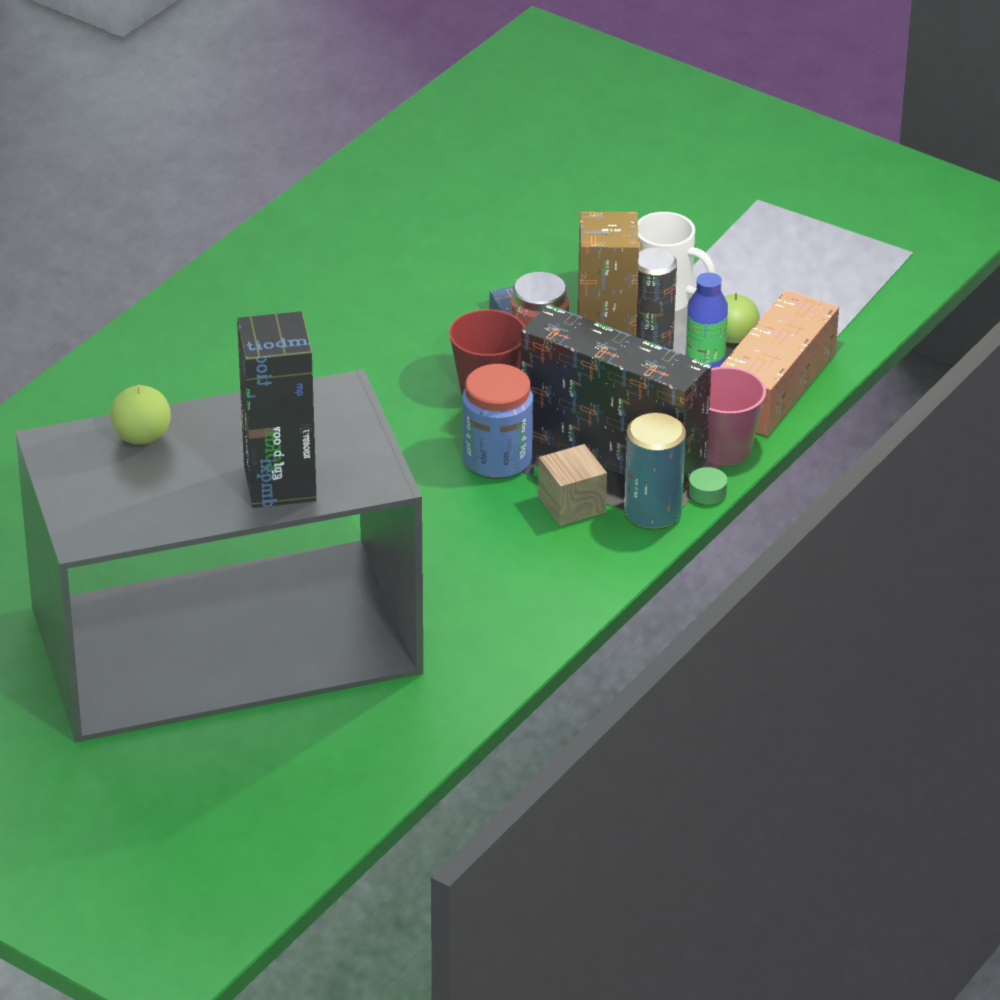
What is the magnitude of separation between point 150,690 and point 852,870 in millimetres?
789

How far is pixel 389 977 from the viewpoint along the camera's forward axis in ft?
15.18

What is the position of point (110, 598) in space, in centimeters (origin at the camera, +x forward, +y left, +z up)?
(420.7, 43.3, -11.0)

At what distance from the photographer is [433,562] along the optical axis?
4271 mm

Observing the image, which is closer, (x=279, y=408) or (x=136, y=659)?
(x=279, y=408)

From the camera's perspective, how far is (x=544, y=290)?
449.5 centimetres

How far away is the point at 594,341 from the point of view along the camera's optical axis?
170.78 inches

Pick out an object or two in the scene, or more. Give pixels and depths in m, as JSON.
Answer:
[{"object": "jar", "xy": [497, 421], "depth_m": 4.326}, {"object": "can", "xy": [654, 470], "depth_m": 4.256}]

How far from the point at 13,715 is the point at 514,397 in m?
0.69

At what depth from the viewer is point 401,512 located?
4.04m

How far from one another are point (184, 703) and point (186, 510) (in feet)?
0.80

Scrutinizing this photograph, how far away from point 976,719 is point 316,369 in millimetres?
902

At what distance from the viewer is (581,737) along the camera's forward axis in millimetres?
3436

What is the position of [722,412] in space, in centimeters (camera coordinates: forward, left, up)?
(434.2, -25.5, 10.0)

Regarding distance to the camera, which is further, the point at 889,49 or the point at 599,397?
the point at 889,49

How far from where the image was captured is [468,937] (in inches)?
132.24

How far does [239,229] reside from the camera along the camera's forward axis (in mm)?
4777

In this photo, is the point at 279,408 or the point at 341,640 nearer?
the point at 279,408
